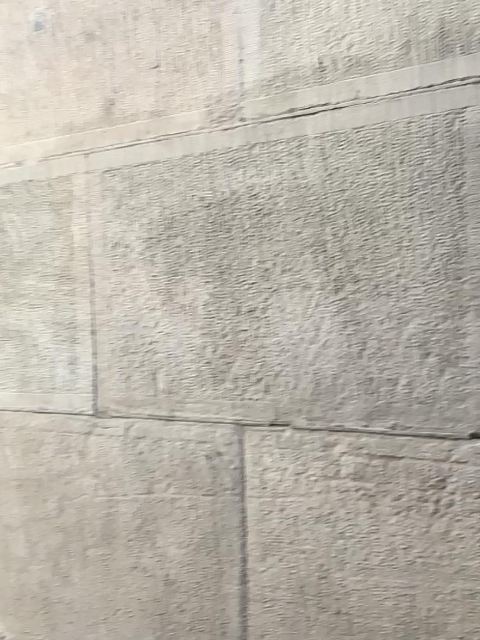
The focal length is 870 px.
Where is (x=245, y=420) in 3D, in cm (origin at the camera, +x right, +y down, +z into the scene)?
(2, 31, 263)

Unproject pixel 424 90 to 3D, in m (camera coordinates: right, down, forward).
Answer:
(0.48, -0.59, 2.26)

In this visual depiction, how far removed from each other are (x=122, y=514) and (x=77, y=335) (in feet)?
2.08

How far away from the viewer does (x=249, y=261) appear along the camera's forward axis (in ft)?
8.54

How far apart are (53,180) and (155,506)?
119cm

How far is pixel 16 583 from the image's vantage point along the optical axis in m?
3.27

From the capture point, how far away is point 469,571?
7.24ft

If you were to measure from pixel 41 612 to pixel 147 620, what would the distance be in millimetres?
532

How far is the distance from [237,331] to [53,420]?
88cm

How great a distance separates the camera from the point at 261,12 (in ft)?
8.41

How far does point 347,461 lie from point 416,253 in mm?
609

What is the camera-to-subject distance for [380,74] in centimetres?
233

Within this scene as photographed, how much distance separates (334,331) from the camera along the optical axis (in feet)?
7.99

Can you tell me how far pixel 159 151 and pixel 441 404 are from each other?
1216 mm

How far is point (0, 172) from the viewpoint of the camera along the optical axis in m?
3.25

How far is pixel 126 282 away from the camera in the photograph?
289 cm

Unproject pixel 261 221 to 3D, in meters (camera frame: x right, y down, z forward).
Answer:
(0.06, -0.29, 2.57)

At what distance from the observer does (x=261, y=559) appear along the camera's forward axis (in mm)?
2596
